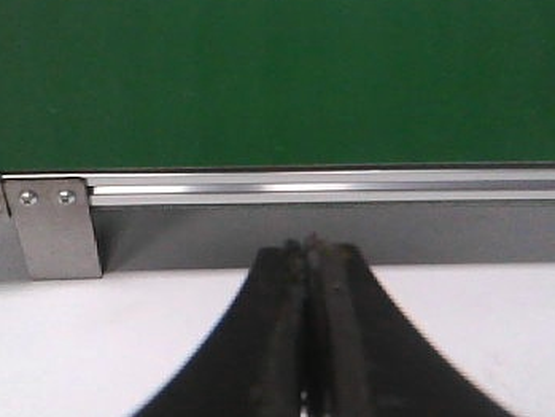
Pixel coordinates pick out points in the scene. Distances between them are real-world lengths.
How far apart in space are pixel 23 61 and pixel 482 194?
0.230 m

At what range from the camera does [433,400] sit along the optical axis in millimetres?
77

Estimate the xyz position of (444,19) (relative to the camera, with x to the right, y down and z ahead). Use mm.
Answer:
(91, -103, 416)

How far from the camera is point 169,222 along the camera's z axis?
0.410 metres

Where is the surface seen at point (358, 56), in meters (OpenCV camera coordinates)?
(0.042, -0.078, 0.394)

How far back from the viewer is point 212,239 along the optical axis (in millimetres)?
403

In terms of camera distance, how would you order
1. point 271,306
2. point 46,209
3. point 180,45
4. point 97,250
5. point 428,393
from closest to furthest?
point 428,393 → point 271,306 → point 46,209 → point 97,250 → point 180,45

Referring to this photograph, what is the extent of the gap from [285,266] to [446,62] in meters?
0.305

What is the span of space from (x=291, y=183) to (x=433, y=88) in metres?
0.093

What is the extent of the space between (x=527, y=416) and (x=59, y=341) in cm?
20.7

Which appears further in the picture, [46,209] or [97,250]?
[97,250]

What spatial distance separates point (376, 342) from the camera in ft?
0.291

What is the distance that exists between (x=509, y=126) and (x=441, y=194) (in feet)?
0.157

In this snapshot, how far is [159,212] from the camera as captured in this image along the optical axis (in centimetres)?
41.4

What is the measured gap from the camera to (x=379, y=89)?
377mm

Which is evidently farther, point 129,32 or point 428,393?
point 129,32

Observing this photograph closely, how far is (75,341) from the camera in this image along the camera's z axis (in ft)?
1.190

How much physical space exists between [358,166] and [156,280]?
11.6 centimetres

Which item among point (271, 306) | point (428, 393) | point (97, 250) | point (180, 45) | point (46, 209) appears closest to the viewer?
point (428, 393)

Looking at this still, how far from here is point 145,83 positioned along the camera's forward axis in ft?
1.232

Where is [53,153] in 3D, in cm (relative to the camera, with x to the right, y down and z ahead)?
(-9.7, -2.4, 34.2)

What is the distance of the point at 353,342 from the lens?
0.089 metres
